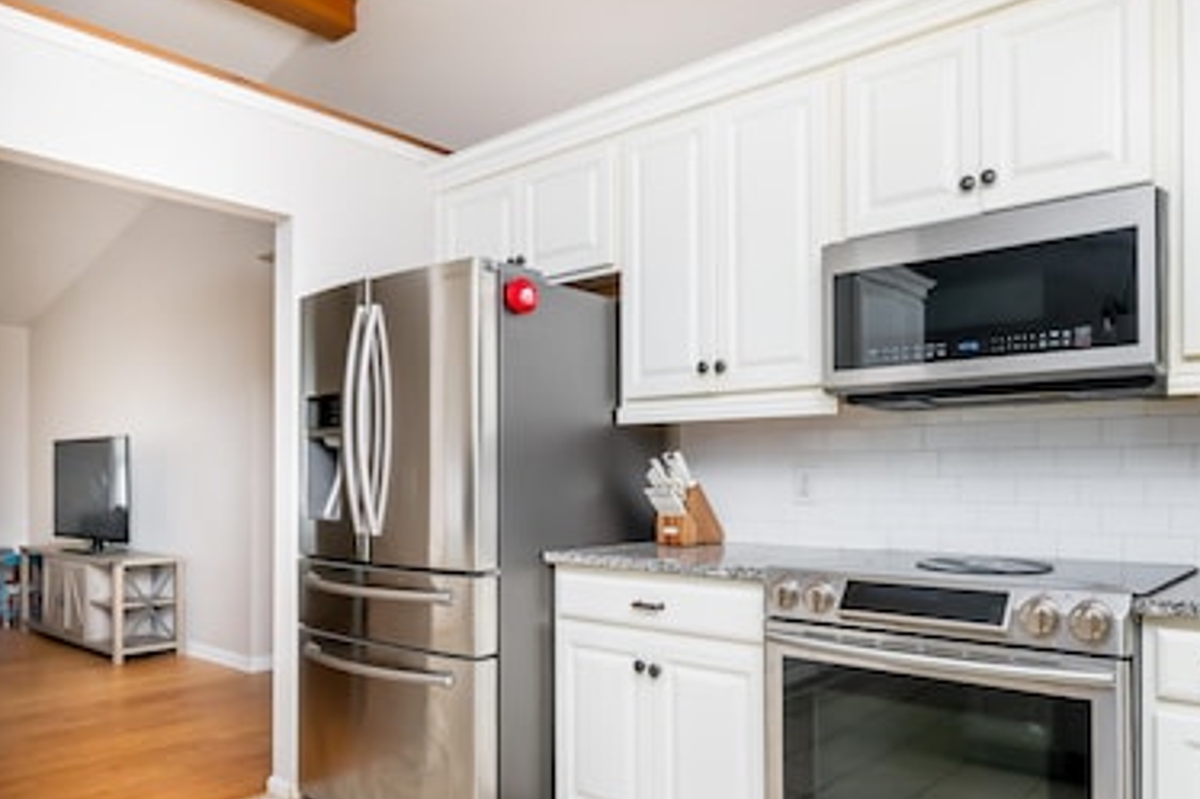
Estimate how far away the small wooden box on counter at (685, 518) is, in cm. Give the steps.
Edges: (655, 530), (723, 530)
Actual size ≈ 21.5 cm
Size in pixels = 723 − 655 = 68 px
Focal length ≈ 930 px
Distance = focal length × actual size ÷ size in pixels = 930 × 21.5 ÷ 68 = 294.0 cm
